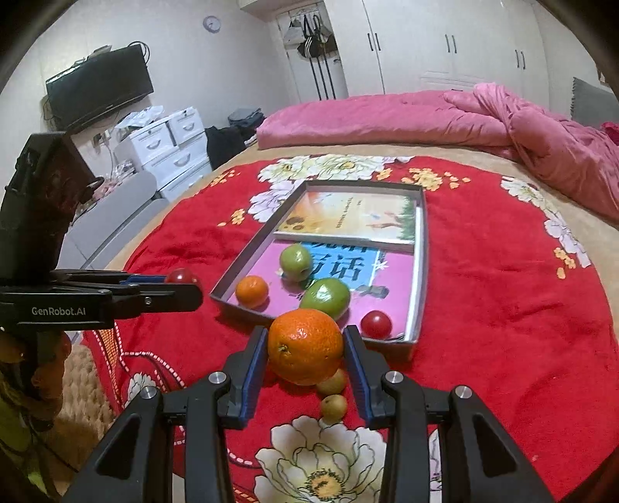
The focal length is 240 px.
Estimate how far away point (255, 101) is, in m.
2.22
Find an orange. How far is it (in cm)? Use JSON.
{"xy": [306, 343], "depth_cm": 10.3}
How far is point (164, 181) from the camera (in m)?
1.20
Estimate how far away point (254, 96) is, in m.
2.18
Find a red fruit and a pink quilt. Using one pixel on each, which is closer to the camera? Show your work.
Red fruit: at (377, 325), depth ≈ 20.0 cm
Pink quilt: at (474, 126), depth ≈ 49.0 cm
Depths: 20.0 < 49.0
Closer: red fruit
